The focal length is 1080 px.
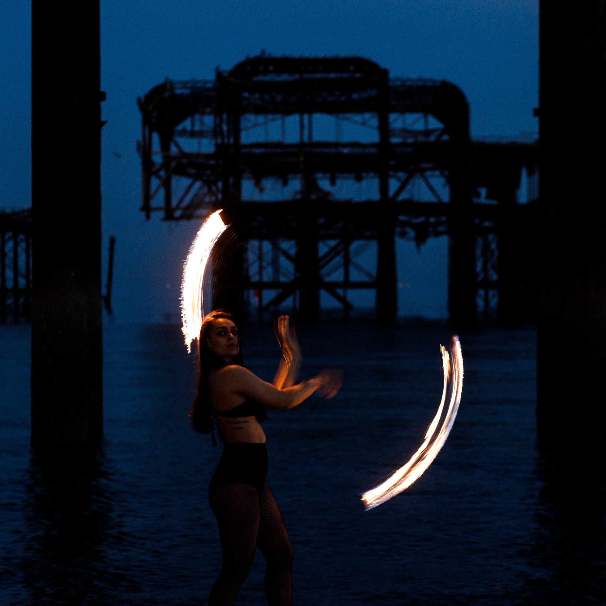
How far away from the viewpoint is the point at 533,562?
829 cm

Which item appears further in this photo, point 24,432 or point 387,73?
point 387,73

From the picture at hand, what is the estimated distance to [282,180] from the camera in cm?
7144

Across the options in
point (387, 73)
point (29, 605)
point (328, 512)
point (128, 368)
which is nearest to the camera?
point (29, 605)

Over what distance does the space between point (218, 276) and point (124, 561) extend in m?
3.21

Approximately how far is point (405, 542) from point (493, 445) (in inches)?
245

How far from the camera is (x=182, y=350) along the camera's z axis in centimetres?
4125

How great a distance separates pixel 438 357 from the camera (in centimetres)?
3653

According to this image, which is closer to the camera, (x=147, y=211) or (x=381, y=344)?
(x=381, y=344)

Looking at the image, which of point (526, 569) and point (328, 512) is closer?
point (526, 569)

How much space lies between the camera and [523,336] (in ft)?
174

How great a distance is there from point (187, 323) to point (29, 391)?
17.4 meters

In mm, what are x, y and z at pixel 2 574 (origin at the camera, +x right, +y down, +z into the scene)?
(-2220, 2005, 7938)

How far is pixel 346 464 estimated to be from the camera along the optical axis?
13.4 metres

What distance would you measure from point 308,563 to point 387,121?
57601mm

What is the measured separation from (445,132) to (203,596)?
6464 centimetres

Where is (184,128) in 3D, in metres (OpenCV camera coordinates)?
(-7.68, -11.34, 69.81)

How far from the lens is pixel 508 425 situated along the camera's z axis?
17281 millimetres

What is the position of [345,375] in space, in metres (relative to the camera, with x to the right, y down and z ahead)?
(1.11, 1.92, 28.31)

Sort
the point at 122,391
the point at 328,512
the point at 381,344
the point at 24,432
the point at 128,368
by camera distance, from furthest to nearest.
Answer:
the point at 381,344
the point at 128,368
the point at 122,391
the point at 24,432
the point at 328,512

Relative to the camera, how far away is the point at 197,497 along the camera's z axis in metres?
11.2

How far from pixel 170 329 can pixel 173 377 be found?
39417 millimetres

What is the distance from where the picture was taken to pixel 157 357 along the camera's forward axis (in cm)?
3712
